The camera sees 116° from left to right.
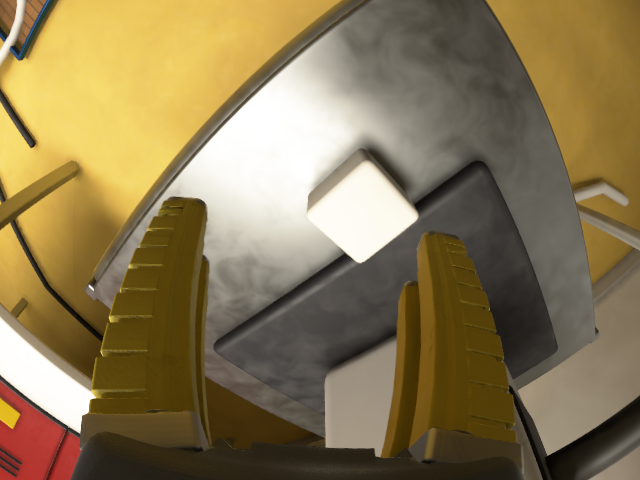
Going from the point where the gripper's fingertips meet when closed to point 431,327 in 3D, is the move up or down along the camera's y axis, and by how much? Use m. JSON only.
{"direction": "down", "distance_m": 0.019}

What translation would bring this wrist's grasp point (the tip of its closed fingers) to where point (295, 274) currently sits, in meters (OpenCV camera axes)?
(-0.030, 0.040, 0.288)

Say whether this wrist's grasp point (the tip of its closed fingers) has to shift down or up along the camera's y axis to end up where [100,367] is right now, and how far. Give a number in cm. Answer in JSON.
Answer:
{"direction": "down", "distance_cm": 2.0}

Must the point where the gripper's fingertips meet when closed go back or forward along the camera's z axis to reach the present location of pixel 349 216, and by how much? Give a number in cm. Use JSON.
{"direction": "forward", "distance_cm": 17.5}

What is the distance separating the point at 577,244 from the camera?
412mm

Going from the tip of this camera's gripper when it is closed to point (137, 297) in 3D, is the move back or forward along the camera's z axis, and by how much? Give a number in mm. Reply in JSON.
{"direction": "back", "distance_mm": 71}

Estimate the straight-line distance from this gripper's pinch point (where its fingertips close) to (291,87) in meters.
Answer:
0.24

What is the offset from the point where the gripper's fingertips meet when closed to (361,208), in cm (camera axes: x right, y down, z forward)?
(4.6, -4.0, 17.0)

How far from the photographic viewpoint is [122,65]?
858 millimetres

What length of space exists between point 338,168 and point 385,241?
95mm

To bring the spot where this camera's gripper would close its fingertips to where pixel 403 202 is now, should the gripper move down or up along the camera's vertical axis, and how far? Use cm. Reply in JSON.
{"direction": "up", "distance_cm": 4.7}

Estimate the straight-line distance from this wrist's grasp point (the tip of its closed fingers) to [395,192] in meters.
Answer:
0.19

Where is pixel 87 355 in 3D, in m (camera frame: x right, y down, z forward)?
(-1.678, 0.834, 1.735)

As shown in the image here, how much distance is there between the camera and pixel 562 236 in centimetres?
40.4

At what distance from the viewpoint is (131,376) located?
0.06 m

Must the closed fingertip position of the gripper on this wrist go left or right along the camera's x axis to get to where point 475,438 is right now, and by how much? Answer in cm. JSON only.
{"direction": "right", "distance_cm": 3.8}

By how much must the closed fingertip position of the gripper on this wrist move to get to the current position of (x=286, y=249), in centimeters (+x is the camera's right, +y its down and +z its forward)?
(-4.0, 0.4, 26.6)

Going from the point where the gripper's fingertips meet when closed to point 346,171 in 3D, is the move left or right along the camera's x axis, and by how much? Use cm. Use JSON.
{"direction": "right", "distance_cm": 3.1}

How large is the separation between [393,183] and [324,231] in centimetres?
8.8

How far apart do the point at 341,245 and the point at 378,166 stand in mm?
93
